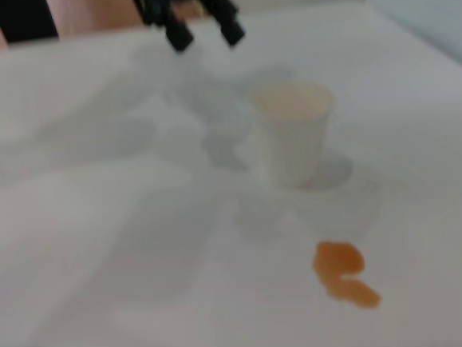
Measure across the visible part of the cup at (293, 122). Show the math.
Real span: about 9.5 cm
Edges: (289, 80), (301, 186)
Span in pixels = sqrt((301 - 289)^2 + (186 - 80)^2) = 107 px
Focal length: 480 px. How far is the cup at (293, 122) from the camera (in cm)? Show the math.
Depth = focal length * real span / span in pixels = 480 * 9.5 / 107 = 42.6 cm
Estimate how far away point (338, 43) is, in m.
0.657
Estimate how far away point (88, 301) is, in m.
0.340
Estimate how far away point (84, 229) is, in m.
0.393
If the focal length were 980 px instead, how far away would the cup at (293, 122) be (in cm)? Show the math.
Depth = focal length * real span / span in pixels = 980 * 9.5 / 107 = 87.0 cm
